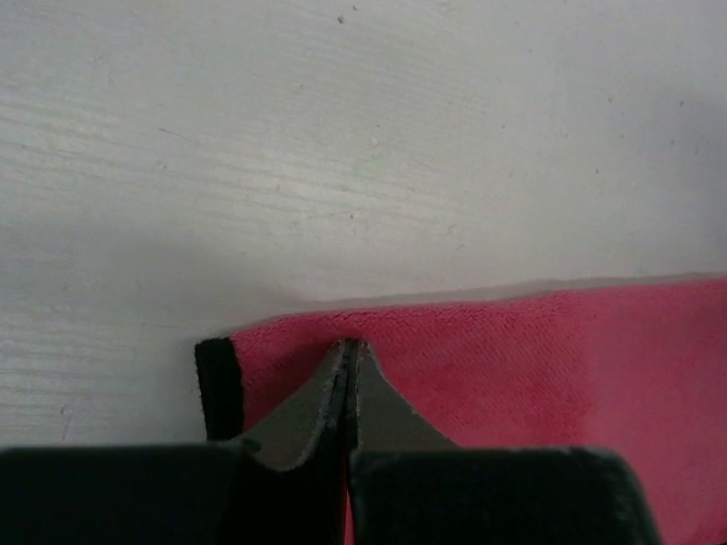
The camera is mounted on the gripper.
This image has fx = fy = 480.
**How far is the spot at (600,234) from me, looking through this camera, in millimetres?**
196 mm

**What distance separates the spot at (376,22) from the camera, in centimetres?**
15.5 cm

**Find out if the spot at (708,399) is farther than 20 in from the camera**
no

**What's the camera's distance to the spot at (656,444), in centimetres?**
20.5 cm

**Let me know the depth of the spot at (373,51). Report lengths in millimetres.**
155 mm

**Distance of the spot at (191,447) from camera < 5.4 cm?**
yes

